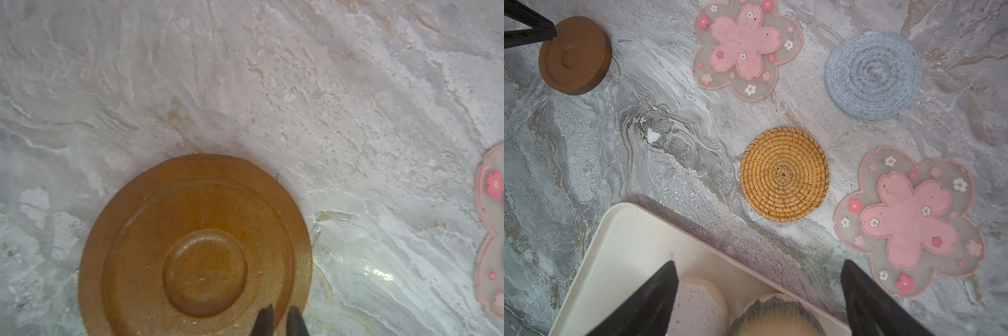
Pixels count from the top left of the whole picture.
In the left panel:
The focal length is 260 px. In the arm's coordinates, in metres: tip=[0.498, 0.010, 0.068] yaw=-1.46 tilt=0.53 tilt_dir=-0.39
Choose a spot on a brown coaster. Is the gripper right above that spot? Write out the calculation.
Brown coaster: at (193, 273)
Spot straight below the gripper: (255, 275)
Gap right in the image ≈ -0.030 m
Gap up in the image ≈ 0.002 m
Image right, in the arm's axes = (cos(yaw), sin(yaw)) = (cos(-1.46), sin(-1.46)) = (0.111, -0.994)
Image up, in the arm's axes = (-sin(yaw), cos(yaw)) = (0.994, 0.111)
Move = gap right * image right + gap up * image up = -0.030 * (0.111, -0.994) + 0.002 * (0.994, 0.111) = (-0.001, 0.030) m
Target = tip + move = (0.498, 0.010) + (-0.001, 0.030) = (0.497, 0.040) m
Length of the move = sqrt((-0.001)^2 + 0.030^2) = 0.030 m
Lined up (within 0.02 m)? 0.030 >= 0.02, so no
